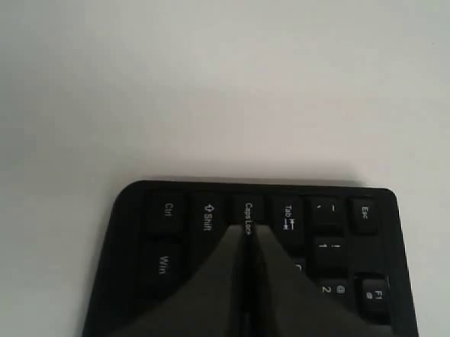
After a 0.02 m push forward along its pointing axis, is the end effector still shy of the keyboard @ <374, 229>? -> Yes.
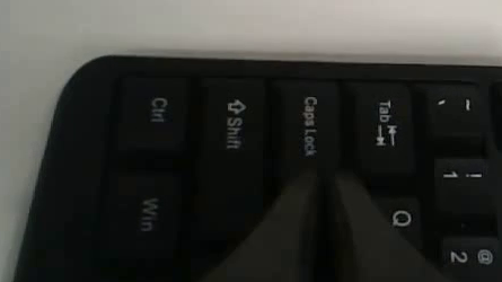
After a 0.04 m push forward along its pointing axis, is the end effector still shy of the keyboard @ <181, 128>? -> No.
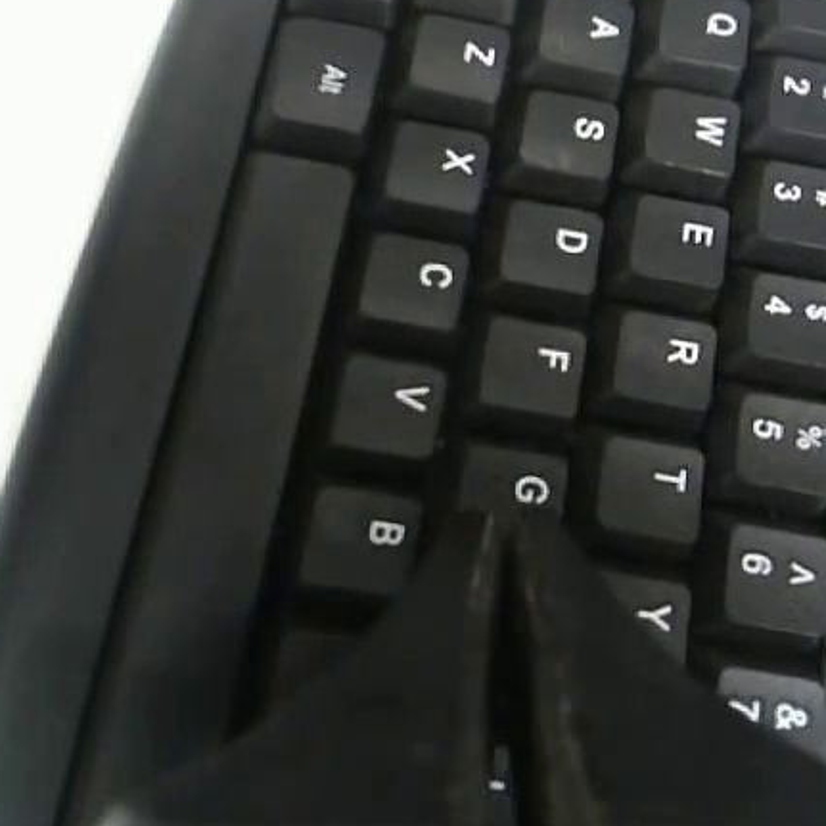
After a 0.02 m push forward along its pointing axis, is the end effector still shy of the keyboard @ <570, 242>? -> Yes.
